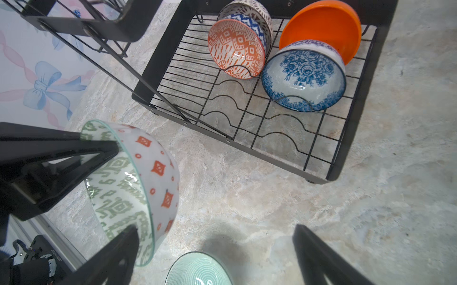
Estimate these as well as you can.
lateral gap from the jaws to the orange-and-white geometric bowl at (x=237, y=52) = Right by 4 cm.
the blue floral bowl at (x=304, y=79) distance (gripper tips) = 28 cm.
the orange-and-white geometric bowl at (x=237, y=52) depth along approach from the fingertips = 33 cm.
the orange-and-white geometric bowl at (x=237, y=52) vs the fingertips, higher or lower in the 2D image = Higher.
